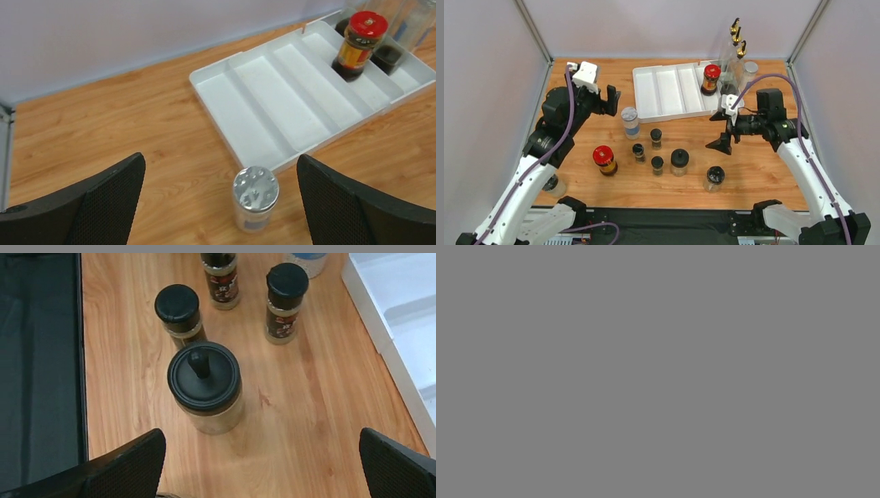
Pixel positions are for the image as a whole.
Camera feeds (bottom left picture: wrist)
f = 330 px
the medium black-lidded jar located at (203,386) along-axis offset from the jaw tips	4.0 inches
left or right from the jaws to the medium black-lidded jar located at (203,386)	left
